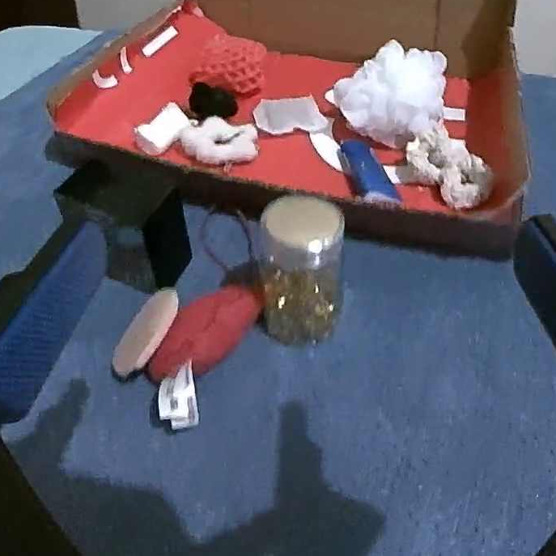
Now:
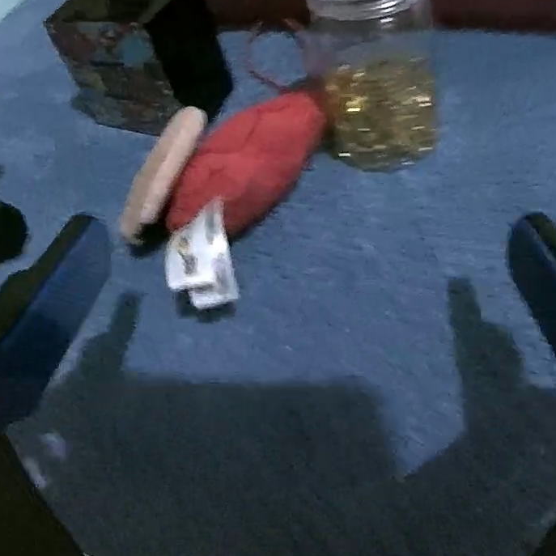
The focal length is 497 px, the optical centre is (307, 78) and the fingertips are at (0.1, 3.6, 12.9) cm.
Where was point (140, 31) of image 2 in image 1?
[137, 230]
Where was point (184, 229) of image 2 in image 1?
[169, 380]
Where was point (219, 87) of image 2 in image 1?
[182, 257]
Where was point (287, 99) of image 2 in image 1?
[236, 291]
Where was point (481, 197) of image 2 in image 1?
[359, 377]
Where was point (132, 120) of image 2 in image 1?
[114, 273]
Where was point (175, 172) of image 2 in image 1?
[159, 339]
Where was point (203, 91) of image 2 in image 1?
[172, 264]
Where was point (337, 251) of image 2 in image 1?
[260, 399]
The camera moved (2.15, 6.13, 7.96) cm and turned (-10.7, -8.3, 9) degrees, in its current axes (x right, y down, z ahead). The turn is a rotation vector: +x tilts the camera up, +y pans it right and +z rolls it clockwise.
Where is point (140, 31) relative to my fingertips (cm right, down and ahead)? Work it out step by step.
In image 1: (137, 230)
Lens distortion: too large to triangulate
Depth ≈ 18.5 cm
Right of the camera ≈ -6.5 cm
Down from the camera ≈ -1.8 cm
Offset = (right, down, depth) − fingertips = (-6.5, -1.8, 18.5) − (0.1, 3.6, 12.9) = (-6.6, -5.4, 5.6) cm
Between the fingers? no
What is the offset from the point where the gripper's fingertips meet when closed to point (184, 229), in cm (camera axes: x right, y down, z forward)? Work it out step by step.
In image 1: (169, 380)
Lens distortion: too large to triangulate
Depth ≈ 13.6 cm
Right of the camera ≈ -3.6 cm
Down from the camera ≈ 4.4 cm
Offset = (right, down, depth) − fingertips = (-3.6, 4.4, 13.6) − (0.1, 3.6, 12.9) = (-3.7, 0.8, 0.7) cm
Between the fingers? maybe
